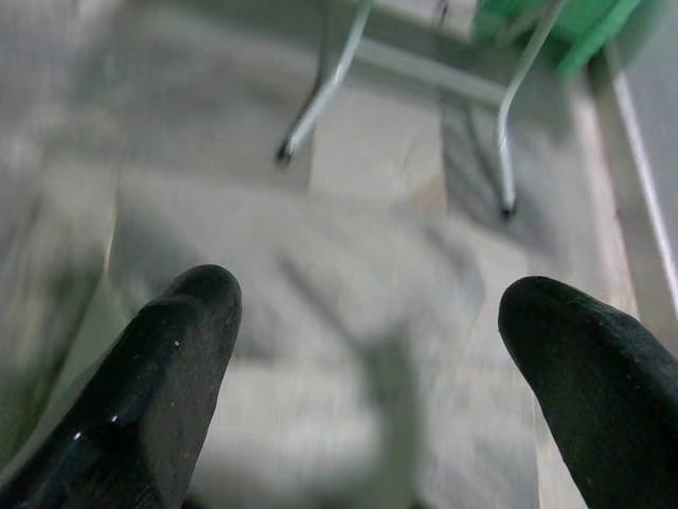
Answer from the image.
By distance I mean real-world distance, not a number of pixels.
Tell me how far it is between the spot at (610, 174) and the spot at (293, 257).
Approximately 35 in.
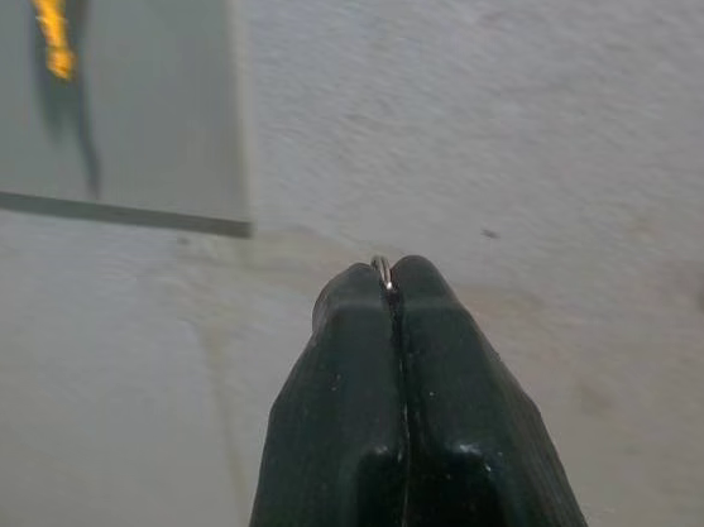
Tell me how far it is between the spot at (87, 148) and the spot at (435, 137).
Approximately 6 in.
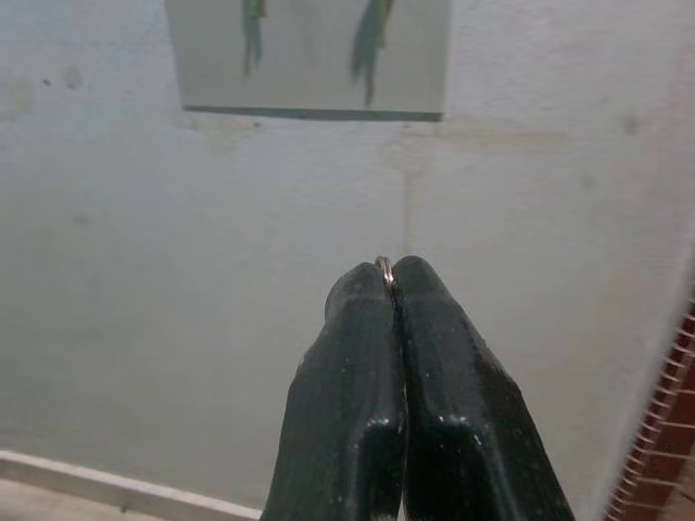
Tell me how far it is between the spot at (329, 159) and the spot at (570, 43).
Approximately 10 in.
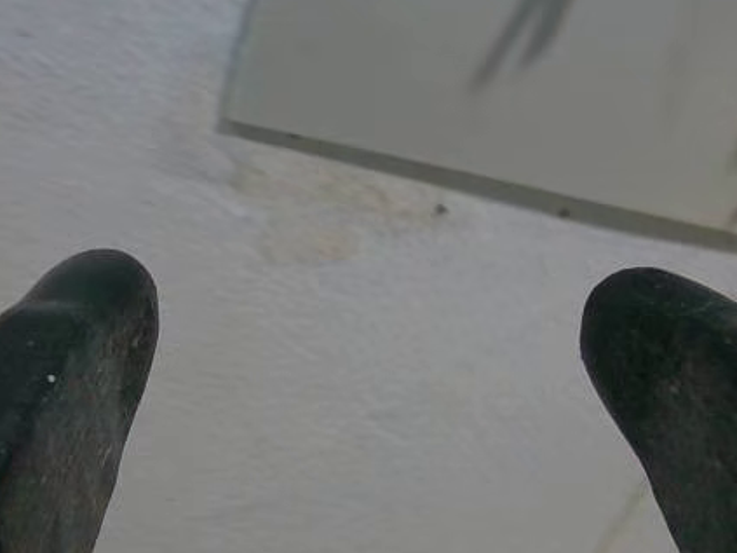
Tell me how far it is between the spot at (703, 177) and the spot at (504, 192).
Approximately 3 in.
